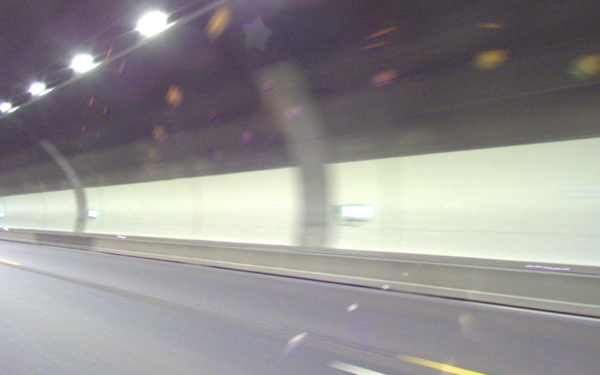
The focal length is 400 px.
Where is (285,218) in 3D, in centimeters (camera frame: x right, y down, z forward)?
(-59, 120, 1568)

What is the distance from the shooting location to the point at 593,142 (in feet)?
32.5

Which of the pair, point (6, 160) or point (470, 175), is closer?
point (470, 175)

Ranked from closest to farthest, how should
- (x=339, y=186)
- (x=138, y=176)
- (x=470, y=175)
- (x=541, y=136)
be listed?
(x=541, y=136), (x=470, y=175), (x=339, y=186), (x=138, y=176)

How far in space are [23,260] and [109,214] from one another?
1205 centimetres

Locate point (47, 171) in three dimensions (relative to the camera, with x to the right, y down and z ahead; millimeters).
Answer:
(-18243, -1151, 27578)

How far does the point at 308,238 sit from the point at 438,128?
5880mm

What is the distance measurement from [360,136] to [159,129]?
978 cm

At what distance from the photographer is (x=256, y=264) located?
9131 mm

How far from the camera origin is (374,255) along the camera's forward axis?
42.9ft

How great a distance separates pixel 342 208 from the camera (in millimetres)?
14187

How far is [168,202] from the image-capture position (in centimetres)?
2043

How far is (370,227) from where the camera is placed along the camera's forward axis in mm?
13478

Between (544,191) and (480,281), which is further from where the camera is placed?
(544,191)

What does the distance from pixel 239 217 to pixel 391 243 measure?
7098 mm

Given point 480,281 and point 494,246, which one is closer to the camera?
point 480,281

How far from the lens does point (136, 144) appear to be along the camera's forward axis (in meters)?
19.8

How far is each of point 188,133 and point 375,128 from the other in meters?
8.53

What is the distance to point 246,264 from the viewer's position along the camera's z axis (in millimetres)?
9311

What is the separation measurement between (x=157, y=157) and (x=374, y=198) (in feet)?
37.9

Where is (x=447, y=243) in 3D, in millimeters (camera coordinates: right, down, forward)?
(4266, 1588, 11884)

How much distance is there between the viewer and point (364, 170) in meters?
13.5

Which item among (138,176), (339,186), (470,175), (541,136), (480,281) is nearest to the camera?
(480,281)
